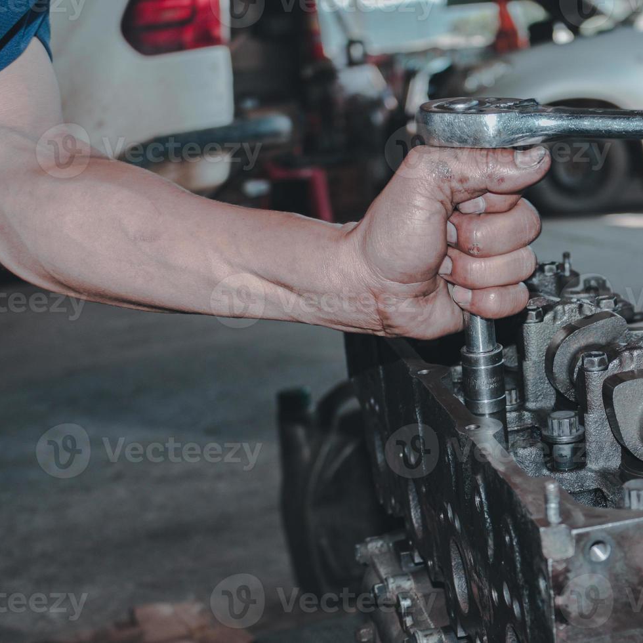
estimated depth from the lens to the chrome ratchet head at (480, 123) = 28 inches
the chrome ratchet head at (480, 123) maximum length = 2 inches
